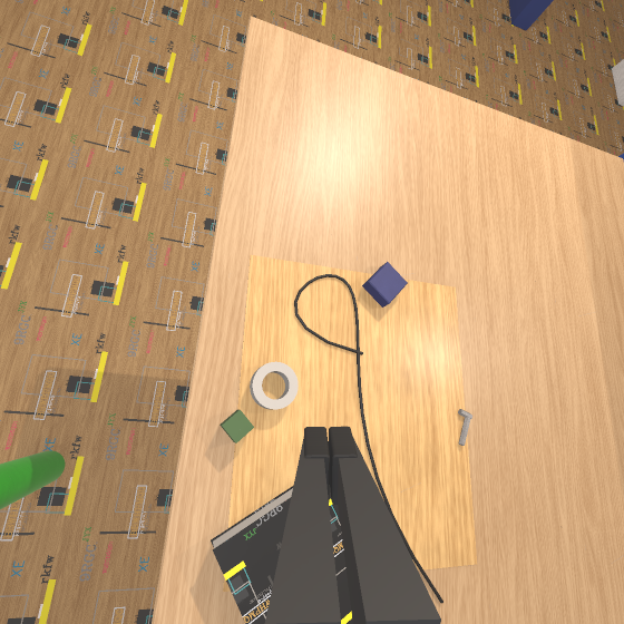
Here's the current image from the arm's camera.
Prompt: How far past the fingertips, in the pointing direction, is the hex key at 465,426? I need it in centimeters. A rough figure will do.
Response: 32 centimeters

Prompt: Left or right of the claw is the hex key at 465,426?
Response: right

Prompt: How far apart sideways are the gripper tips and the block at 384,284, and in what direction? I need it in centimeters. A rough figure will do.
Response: 10 centimeters right

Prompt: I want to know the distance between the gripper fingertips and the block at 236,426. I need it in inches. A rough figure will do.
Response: 11 inches

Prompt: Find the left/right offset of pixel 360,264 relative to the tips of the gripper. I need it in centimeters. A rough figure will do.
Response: 7 centimeters right

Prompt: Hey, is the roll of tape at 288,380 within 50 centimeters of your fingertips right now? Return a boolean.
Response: true

